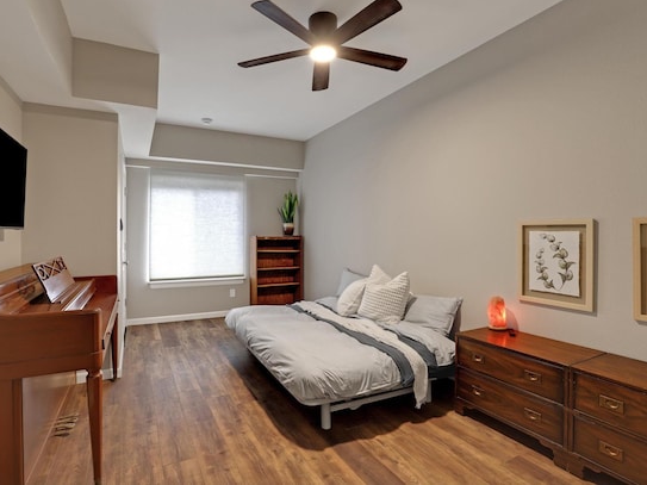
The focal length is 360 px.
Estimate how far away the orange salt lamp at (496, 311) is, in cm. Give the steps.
Opposite edges: (495, 296), (498, 329)
Physical size ≈ 24.4 cm
Apparent size = √((498 − 495)² + (329 − 296)²) = 33 px
Depth = focal length × physical size ÷ apparent size = 360 × 24.4 ÷ 33 = 266.2 cm
